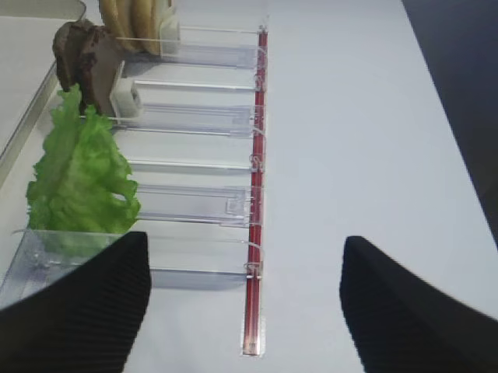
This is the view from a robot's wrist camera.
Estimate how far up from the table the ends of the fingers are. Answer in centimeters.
17.3 centimeters
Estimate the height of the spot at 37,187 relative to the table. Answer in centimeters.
7.1 centimeters
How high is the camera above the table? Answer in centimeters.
28.6 centimeters
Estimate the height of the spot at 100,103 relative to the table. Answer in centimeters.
5.2 centimeters
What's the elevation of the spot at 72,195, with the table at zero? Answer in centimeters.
5.0 centimeters
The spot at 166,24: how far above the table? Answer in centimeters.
5.1 centimeters
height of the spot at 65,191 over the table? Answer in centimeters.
5.0 centimeters
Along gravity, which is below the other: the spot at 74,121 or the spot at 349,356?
the spot at 349,356
